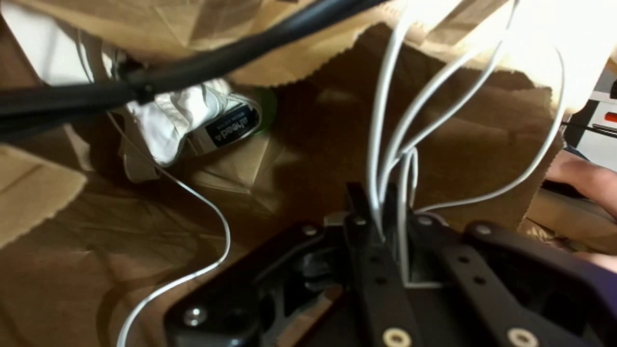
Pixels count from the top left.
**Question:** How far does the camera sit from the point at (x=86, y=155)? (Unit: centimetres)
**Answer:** Approx. 34.5 centimetres.

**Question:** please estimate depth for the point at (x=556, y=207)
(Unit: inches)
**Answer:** Approx. 50.3 inches.

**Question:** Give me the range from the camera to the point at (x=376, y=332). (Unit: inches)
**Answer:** Approx. 2.7 inches.

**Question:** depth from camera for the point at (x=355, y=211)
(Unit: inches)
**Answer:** Approx. 5.5 inches.

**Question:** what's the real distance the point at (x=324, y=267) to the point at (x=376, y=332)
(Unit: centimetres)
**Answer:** Approx. 5.3 centimetres.

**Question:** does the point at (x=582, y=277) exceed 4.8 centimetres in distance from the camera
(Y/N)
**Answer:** Y.

